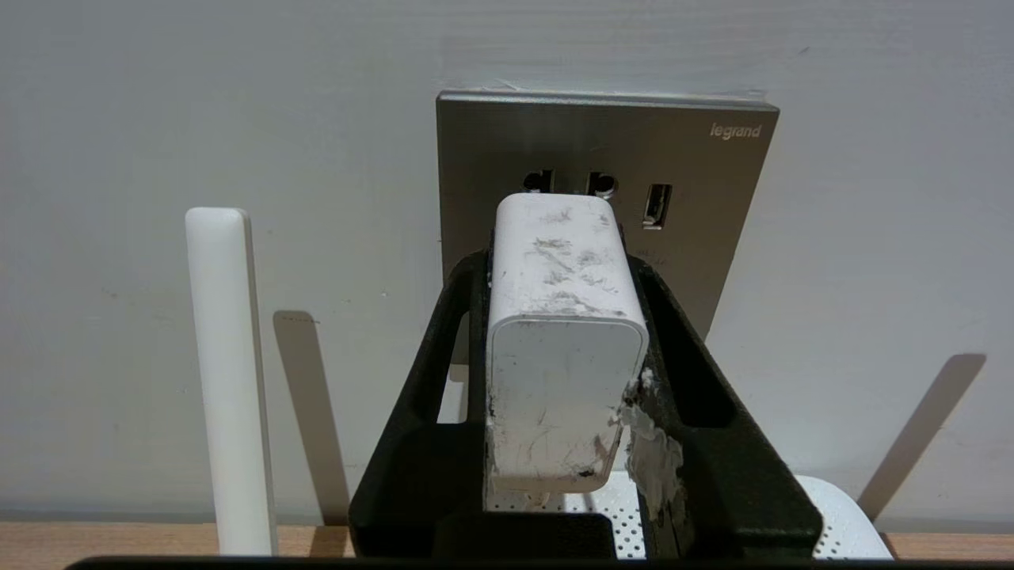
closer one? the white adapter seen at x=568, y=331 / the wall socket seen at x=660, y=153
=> The white adapter.
